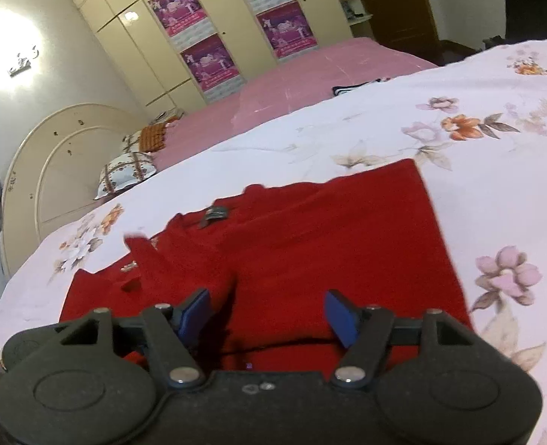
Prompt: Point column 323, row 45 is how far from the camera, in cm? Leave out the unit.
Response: 215.2

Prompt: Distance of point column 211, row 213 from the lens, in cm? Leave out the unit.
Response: 32.9

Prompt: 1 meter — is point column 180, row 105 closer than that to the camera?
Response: No.

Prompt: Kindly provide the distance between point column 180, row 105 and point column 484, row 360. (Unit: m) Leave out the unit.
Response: 2.847

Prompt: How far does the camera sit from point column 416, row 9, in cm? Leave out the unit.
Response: 212.7

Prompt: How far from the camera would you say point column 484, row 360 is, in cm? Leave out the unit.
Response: 5.1

